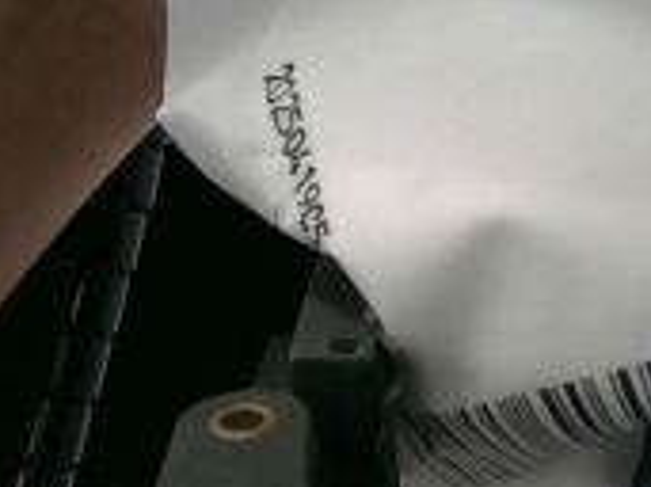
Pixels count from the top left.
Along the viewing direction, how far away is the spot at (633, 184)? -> That's 7.2 cm.
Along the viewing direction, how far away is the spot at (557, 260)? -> That's 7.3 cm.
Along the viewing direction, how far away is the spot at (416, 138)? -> That's 8.1 cm.
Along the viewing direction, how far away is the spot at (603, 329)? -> That's 7.2 cm.
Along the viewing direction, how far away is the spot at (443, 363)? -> That's 8.0 cm.
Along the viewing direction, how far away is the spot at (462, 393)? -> That's 7.9 cm.
